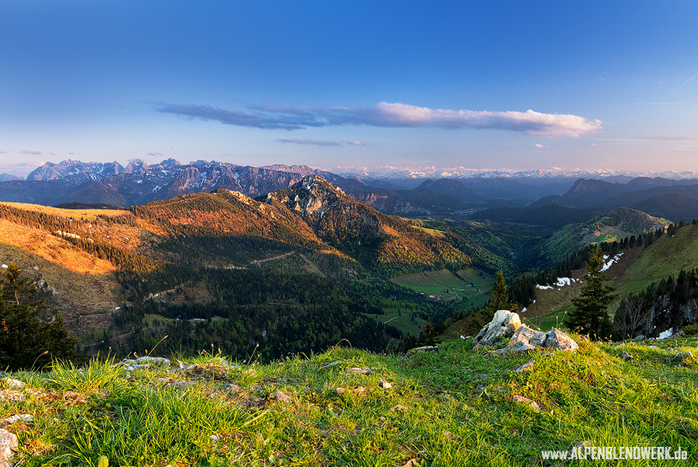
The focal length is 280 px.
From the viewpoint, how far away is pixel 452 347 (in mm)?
13500

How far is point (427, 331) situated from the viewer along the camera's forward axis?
44469 millimetres

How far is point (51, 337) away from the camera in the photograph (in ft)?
98.4

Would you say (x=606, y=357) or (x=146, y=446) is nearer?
(x=146, y=446)

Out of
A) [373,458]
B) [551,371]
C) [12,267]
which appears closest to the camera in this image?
[373,458]

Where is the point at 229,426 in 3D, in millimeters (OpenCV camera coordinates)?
(-1973, 3193, 4578)

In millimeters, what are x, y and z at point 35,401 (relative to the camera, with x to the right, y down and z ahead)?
(-5353, 2865, 4715)

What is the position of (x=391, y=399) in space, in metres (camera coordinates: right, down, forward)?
(1.06, 4.15, 6.92)

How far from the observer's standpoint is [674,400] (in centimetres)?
678

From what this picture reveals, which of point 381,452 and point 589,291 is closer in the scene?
point 381,452

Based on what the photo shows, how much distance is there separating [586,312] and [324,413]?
161ft

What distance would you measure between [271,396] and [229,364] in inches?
131

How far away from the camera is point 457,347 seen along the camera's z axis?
13.1m

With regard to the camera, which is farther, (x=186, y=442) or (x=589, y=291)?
(x=589, y=291)

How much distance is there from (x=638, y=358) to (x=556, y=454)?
377 inches

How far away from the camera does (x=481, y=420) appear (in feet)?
19.8

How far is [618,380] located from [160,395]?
11.0 meters

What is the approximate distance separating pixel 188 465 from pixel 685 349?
1911 centimetres

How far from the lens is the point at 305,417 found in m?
5.54

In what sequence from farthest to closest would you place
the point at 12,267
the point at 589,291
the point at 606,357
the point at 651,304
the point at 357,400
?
the point at 651,304, the point at 589,291, the point at 12,267, the point at 606,357, the point at 357,400

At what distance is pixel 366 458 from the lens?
14.2 ft

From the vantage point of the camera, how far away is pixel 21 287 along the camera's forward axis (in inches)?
1227

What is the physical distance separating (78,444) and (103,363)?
149 inches
